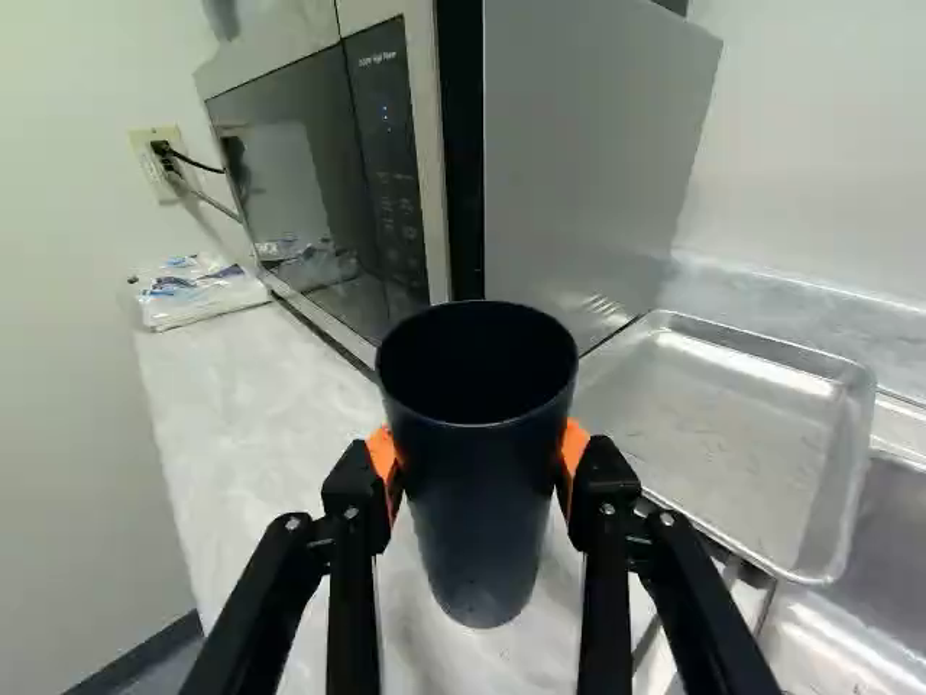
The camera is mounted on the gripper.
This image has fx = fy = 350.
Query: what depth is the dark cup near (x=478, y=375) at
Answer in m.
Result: It's about 0.171 metres away.
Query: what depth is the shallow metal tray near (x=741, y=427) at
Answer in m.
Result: It's about 0.336 metres away.
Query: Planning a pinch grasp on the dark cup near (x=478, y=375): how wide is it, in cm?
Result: roughly 6.0 centimetres
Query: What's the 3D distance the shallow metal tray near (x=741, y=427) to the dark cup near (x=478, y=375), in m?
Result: Looks like 0.310 metres.
